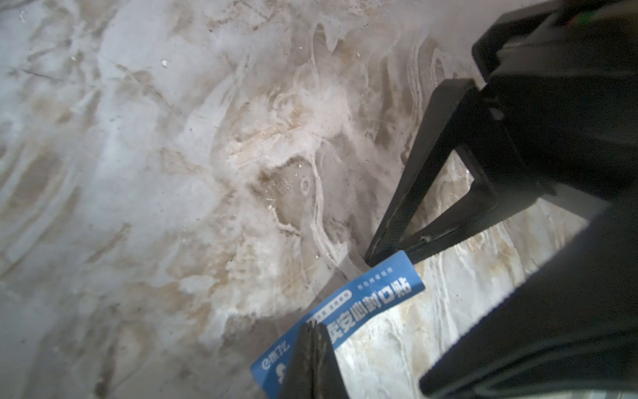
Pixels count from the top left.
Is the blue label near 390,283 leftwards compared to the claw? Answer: No
